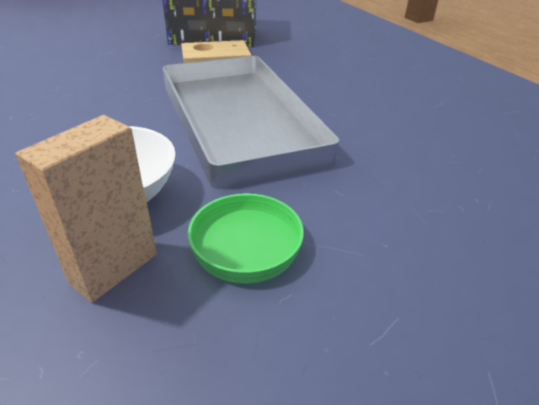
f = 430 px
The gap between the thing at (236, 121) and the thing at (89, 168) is 8 cm.
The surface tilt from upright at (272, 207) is 13°.
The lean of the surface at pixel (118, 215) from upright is 0°.
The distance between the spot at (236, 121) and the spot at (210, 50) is 18 cm.
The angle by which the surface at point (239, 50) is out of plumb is 89°.
